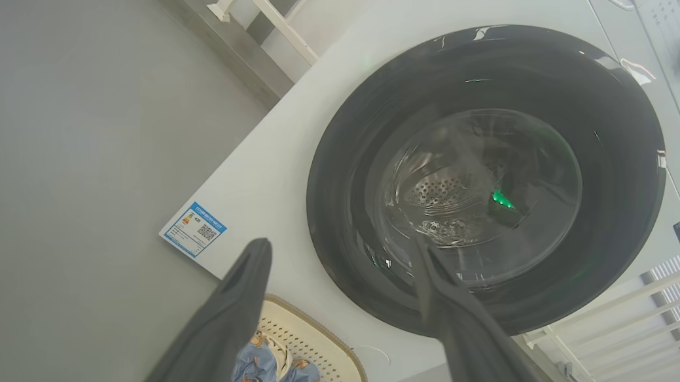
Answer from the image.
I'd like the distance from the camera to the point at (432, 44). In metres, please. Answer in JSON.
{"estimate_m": 0.372}

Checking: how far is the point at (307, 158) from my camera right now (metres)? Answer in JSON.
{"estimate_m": 0.477}

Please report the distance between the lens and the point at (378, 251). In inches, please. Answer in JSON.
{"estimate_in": 20.6}

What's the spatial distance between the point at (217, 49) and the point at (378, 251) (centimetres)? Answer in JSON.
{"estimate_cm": 105.8}

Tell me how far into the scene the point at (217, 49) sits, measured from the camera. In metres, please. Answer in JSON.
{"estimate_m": 1.215}

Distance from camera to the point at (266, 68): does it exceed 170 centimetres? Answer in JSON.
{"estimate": false}

